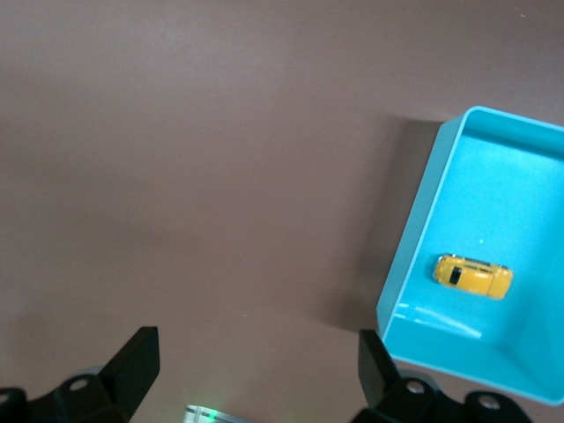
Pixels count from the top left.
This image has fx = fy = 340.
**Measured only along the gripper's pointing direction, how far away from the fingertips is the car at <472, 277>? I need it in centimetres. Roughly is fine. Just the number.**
30

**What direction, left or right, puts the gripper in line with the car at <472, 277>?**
right

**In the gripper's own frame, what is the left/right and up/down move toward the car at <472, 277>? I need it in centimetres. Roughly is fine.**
28 right, then 7 down

